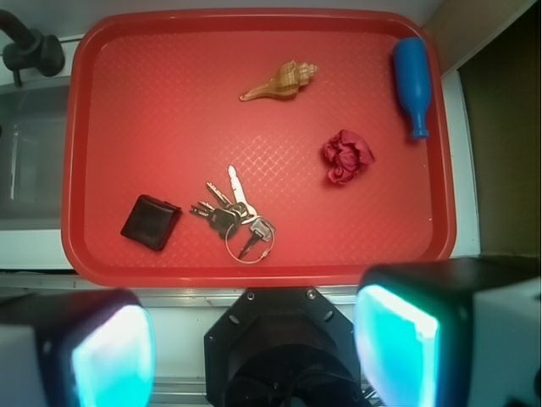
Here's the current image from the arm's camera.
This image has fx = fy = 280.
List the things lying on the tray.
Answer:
Seashell, blue bottle, crumpled red item, keys on a ring, small black wallet
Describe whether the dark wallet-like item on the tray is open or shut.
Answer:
Shut
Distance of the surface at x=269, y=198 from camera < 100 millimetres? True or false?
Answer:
false
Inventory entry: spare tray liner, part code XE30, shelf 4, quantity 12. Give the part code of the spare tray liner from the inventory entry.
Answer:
XE30
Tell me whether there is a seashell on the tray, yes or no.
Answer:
Yes
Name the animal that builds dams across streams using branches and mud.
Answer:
The beaver builds dams across streams using branches and mud.
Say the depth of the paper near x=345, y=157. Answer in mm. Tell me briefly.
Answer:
Seen from the camera, the paper near x=345, y=157 lies at a depth of 262 millimetres.
